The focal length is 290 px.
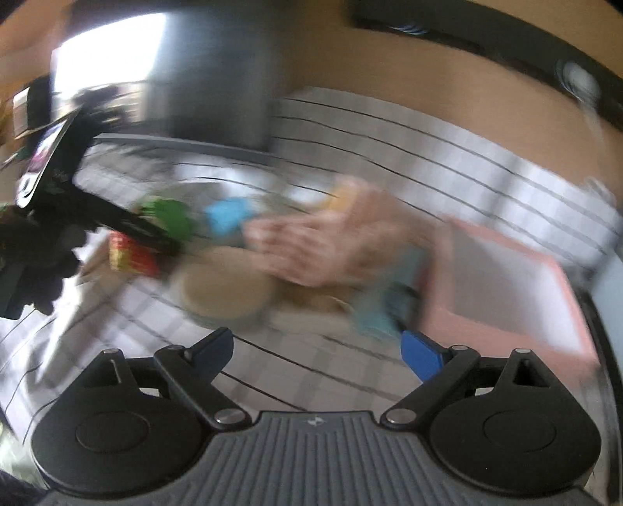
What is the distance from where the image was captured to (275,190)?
436mm

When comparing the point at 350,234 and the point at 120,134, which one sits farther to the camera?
the point at 120,134

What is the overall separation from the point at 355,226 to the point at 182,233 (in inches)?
8.16

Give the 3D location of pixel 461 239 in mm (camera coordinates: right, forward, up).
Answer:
(193, 356, 21)

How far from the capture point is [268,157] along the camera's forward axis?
0.380m

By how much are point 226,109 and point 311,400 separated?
1.196 feet

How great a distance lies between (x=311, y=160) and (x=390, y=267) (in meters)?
0.223

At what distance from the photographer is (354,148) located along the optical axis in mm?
429

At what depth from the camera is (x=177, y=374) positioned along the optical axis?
0.067 m

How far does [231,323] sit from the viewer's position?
25.6cm

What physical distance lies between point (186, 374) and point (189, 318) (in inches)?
8.50

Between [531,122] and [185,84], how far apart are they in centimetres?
52.2

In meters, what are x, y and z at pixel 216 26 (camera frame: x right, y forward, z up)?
(-0.139, 0.288, 0.316)

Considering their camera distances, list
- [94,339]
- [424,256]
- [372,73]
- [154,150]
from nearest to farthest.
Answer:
1. [94,339]
2. [424,256]
3. [372,73]
4. [154,150]

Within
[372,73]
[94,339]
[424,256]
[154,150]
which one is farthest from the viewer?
[154,150]

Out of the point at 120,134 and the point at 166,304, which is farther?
the point at 120,134

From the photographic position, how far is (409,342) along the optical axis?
114 mm

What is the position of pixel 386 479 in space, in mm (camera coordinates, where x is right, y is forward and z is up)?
(12, 38, -39)

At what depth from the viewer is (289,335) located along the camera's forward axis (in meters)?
0.262

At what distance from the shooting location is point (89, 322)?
23.1 cm

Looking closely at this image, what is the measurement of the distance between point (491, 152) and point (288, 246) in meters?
0.337

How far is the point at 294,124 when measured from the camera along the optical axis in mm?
450
